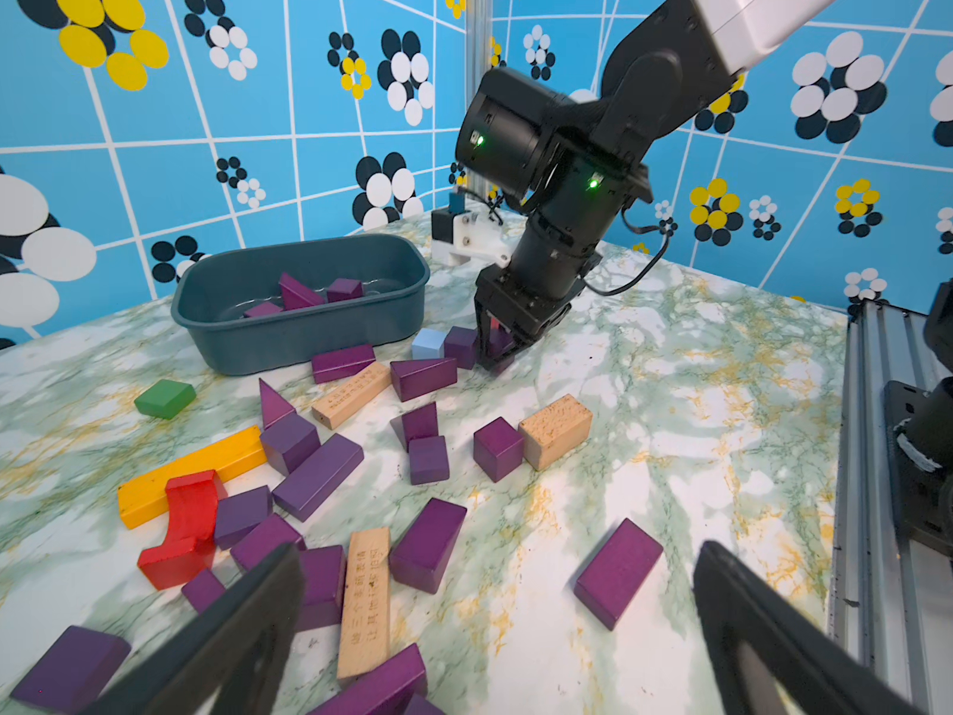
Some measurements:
**Looking at the image, how far left or right of the fingertips is the green cube at (163, 400), in centimeters?**
Left: 28.4 centimetres.

**Across and up/down, how far is the purple brick at (608, 584) from where the TCP is pointing, in centimeters?**
Right: 7.2 centimetres; down: 14.9 centimetres.

**How far ahead of the fingertips is the purple bar at (421, 555), measured along the gripper's pointing direction, in centimeters?**
Approximately 10.0 centimetres.

**Which direction, left or right, aligns the end effector with the yellow block at (230, 455)?**
Left.

**can u tell if the purple bar at (421, 555) is left or right of gripper**
Left.

**How far is the green cube at (163, 400) in front of your fingers, counting only the gripper's forward direction, in centimeters?**
Approximately 22.4 centimetres.

**find the forward offset of the purple brick at (608, 584) from the fingertips along the gripper's pointing direction
Give it in centimeters.**
Approximately 9.1 centimetres.

